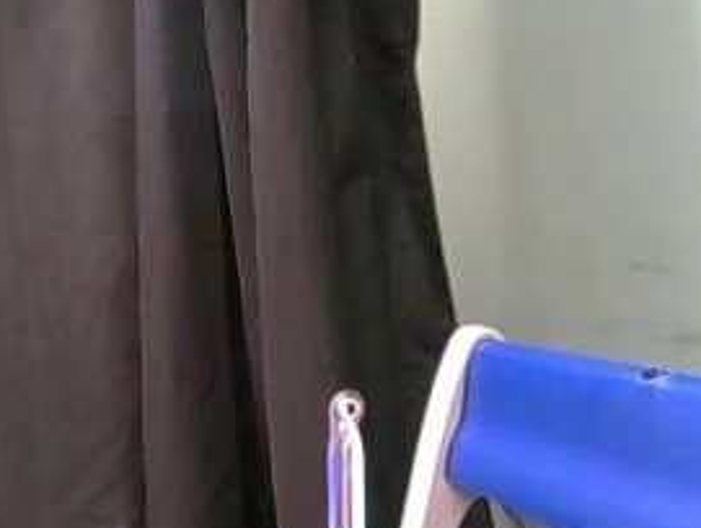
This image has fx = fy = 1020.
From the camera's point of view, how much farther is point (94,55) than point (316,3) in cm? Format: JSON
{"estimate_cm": 15.7}
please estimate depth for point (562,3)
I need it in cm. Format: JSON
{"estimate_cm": 108.6}
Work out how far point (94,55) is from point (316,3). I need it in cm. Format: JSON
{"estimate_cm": 28.5}
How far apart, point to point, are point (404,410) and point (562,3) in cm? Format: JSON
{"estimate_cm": 44.0}
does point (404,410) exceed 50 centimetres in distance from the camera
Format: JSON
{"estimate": true}
